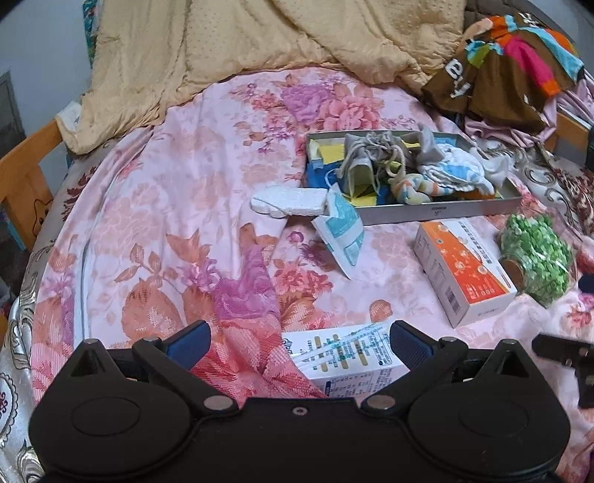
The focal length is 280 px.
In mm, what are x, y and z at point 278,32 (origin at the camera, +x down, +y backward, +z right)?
(-607, -570, -60)

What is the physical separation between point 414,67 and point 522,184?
391 millimetres

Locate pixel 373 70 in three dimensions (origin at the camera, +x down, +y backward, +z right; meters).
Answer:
(-0.449, -0.544, 0.175)

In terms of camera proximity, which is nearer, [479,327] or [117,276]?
[117,276]

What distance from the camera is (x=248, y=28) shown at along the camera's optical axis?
1.809ft

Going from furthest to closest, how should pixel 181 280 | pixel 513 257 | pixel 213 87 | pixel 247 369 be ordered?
pixel 213 87
pixel 513 257
pixel 181 280
pixel 247 369

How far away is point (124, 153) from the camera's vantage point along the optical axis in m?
0.386

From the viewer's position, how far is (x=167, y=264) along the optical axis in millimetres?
236

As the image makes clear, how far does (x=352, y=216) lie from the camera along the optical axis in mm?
307

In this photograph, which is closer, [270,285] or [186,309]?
[186,309]

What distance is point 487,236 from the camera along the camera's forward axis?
0.348 meters

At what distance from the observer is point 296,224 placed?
0.361m

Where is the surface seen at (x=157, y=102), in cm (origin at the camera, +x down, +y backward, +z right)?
(-36.6, -52.2, -33.9)

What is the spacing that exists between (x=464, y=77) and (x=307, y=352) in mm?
750

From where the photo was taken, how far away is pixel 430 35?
0.533m

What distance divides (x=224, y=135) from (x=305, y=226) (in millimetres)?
269

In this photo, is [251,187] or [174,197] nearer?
[174,197]

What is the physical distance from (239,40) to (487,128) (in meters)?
0.660

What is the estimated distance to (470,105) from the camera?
497 mm

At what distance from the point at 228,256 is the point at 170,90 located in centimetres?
52.9

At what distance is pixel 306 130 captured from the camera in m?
0.547

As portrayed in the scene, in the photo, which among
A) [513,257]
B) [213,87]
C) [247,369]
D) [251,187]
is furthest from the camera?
[213,87]

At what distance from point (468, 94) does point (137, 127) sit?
0.815m
